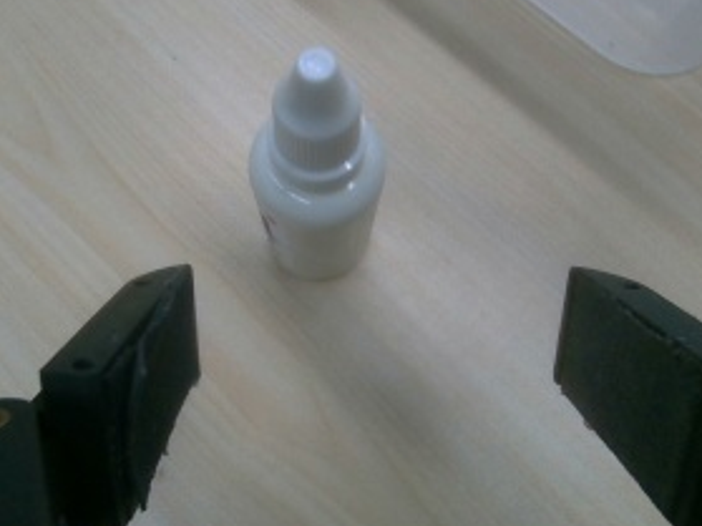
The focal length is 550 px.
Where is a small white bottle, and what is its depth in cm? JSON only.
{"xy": [318, 164], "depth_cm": 10.5}
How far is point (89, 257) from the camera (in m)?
0.17
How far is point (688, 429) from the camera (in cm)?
6.9
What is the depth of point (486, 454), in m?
0.15
